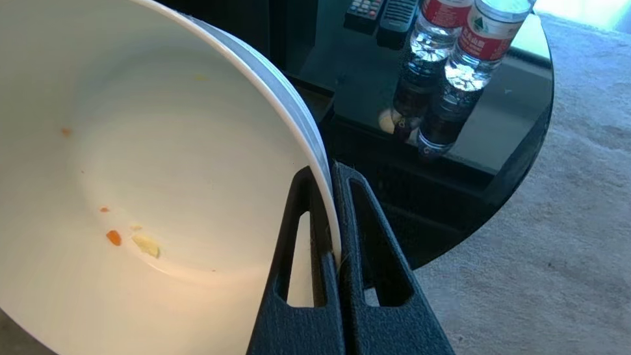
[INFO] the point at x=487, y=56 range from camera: 538 millimeters
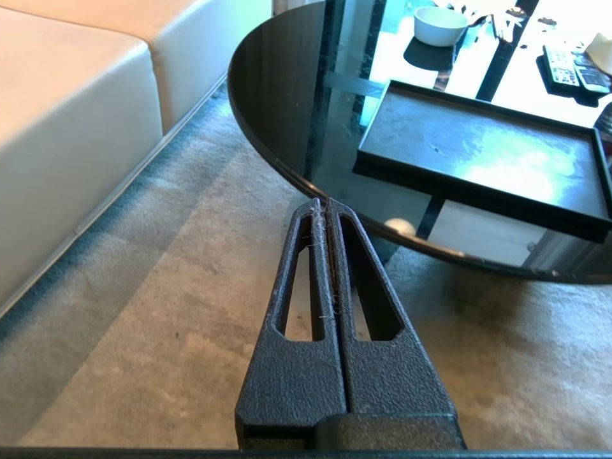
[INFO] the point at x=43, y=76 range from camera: 725 millimeters
